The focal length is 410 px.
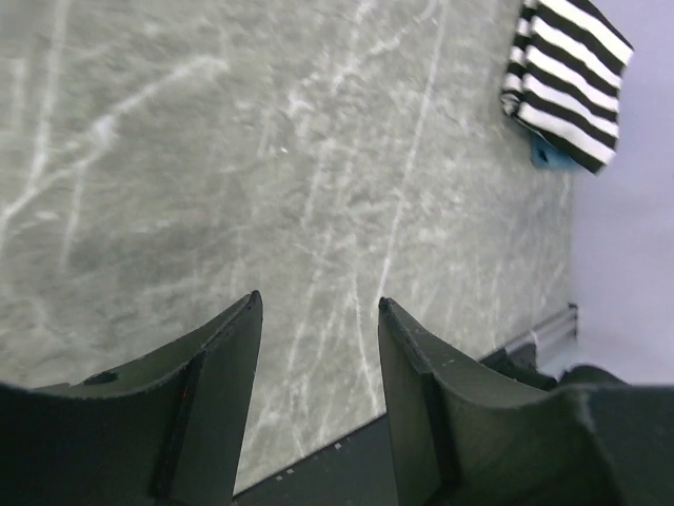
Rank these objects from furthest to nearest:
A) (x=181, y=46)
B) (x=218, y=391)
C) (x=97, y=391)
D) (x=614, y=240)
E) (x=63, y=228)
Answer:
(x=614, y=240)
(x=181, y=46)
(x=63, y=228)
(x=218, y=391)
(x=97, y=391)

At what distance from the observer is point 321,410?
358 mm

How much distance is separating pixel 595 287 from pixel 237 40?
0.72m

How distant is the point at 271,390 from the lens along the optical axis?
0.32 metres

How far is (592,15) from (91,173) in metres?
0.62

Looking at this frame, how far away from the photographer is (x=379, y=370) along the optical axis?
1.324 ft

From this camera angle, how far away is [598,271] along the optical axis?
717mm

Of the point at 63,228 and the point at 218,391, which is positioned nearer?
the point at 218,391

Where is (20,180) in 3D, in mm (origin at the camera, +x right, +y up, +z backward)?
(-159, 38, -206)

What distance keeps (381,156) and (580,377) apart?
35.3 cm

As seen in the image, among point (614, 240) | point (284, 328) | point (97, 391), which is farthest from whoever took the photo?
point (614, 240)

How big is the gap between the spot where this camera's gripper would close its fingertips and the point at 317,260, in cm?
19.0

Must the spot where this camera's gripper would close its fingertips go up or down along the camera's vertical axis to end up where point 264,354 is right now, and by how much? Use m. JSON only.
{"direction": "down", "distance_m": 0.058}

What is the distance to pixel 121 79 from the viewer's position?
23.2cm

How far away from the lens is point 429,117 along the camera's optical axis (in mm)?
417

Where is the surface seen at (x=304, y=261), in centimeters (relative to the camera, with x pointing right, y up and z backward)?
(-2.4, -0.5, -33.1)

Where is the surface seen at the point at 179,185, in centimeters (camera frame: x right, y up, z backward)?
(-9.8, 4.4, -25.9)

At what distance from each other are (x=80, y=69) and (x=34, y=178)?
6.4 cm

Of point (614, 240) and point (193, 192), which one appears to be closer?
point (193, 192)

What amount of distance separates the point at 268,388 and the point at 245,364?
207mm

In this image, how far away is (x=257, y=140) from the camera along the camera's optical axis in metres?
0.29

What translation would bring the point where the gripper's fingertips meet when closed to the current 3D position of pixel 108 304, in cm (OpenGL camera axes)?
(-12.6, -1.1, -8.9)

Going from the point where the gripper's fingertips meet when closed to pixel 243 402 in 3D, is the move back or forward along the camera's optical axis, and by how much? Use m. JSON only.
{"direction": "back", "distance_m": 0.028}

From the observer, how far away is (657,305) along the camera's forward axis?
661 mm

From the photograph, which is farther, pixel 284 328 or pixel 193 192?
pixel 284 328

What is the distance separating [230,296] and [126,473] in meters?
0.23

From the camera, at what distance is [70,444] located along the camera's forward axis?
0.162ft
